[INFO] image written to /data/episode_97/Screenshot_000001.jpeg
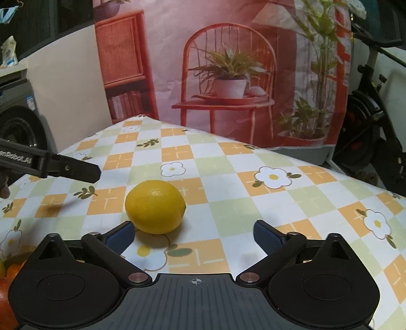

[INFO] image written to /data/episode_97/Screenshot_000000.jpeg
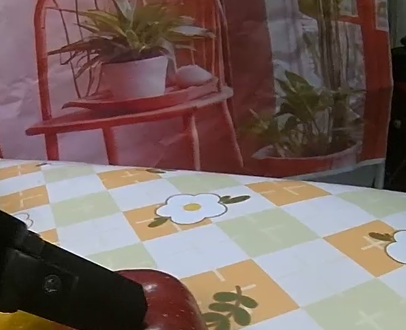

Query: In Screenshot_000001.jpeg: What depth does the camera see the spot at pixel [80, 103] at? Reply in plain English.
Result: The spot at pixel [80, 103] is at a depth of 93.5 centimetres.
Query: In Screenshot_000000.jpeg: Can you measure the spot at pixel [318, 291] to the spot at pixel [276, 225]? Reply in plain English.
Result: The distance of the spot at pixel [318, 291] from the spot at pixel [276, 225] is about 8.0 centimetres.
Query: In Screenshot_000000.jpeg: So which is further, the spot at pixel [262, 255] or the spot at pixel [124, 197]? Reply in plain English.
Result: Of the spot at pixel [262, 255] and the spot at pixel [124, 197], the more remote from the camera is the spot at pixel [124, 197].
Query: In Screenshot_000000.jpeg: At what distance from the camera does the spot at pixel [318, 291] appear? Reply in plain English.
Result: The spot at pixel [318, 291] appears at a camera distance of 21.9 centimetres.
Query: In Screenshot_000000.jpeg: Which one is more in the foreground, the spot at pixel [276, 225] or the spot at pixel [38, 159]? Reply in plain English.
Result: Between the spot at pixel [276, 225] and the spot at pixel [38, 159], the lens is nearest to the spot at pixel [276, 225].
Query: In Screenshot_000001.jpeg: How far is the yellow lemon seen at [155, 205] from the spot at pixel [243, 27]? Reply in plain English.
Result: In the real scene, the yellow lemon seen at [155, 205] and the spot at pixel [243, 27] are separated by 77.6 centimetres, point to point.
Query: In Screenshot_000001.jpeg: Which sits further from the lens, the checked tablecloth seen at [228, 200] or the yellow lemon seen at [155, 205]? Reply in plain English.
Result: From the camera's viewpoint, the farther of the yellow lemon seen at [155, 205] and the checked tablecloth seen at [228, 200] is the checked tablecloth.
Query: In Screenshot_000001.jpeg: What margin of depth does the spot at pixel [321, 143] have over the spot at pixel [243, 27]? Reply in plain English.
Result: Seen from the camera, the spot at pixel [321, 143] lies further off than the spot at pixel [243, 27] by about 34.8 centimetres.
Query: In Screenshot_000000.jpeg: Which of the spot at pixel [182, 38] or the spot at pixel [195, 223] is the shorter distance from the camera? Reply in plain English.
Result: Of the spot at pixel [182, 38] and the spot at pixel [195, 223], the one in front from the camera's view is the spot at pixel [195, 223].
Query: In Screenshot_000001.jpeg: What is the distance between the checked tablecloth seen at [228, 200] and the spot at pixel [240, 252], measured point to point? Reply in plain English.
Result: The vector from the checked tablecloth seen at [228, 200] to the spot at pixel [240, 252] has a length of 7.6 centimetres.
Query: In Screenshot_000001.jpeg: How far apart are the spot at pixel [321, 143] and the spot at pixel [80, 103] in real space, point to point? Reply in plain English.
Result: The spot at pixel [321, 143] and the spot at pixel [80, 103] are 145.0 centimetres apart.
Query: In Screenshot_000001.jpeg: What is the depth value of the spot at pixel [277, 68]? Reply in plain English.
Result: In camera coordinates, the spot at pixel [277, 68] has a depth of 67.3 centimetres.
